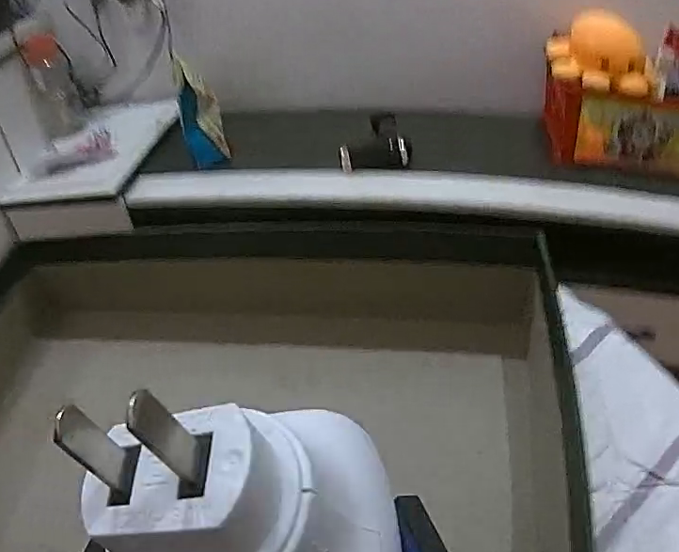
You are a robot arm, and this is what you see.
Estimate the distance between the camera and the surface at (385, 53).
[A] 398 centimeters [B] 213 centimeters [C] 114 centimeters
[C]
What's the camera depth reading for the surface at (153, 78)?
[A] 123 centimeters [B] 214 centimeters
[A]
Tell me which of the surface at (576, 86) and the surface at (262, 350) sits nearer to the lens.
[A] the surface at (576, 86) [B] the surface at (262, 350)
[B]
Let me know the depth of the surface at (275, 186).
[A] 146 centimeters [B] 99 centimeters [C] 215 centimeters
[B]
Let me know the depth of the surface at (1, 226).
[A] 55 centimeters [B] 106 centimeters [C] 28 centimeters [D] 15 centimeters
[B]
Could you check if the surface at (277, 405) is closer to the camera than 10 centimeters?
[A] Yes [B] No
[B]
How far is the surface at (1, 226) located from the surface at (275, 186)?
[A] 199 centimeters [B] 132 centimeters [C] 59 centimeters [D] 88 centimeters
[C]
